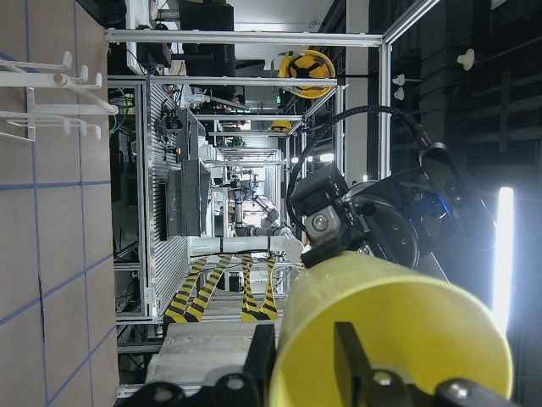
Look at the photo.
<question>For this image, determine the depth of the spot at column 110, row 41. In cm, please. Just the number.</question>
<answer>127.2</answer>
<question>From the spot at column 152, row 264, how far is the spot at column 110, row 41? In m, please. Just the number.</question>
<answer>0.978</answer>
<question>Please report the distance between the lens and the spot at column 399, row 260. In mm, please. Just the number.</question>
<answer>287</answer>
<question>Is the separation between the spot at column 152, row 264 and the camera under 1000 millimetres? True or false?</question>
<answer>false</answer>
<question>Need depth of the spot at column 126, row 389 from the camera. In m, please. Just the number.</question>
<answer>1.364</answer>
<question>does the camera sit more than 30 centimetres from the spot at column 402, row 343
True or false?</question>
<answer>false</answer>
